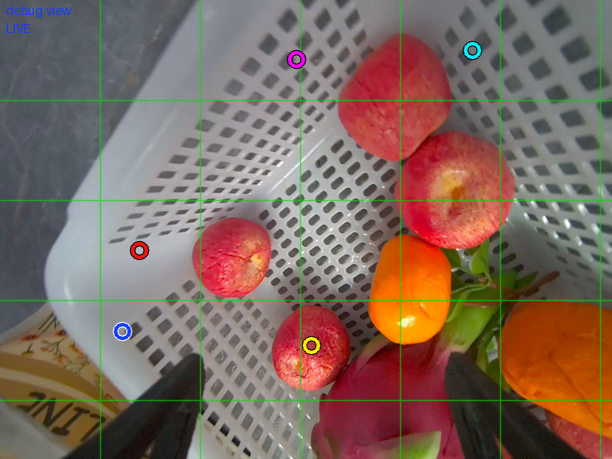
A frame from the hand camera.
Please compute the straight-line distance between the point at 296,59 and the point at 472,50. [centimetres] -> About 7.7 cm
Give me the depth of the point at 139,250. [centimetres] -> About 16.8 cm
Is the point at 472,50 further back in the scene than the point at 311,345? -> No
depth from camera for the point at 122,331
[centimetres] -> About 16.4 cm
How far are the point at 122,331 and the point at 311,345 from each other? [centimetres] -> About 11.6 cm
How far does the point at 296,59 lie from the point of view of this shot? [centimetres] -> About 11.0 cm
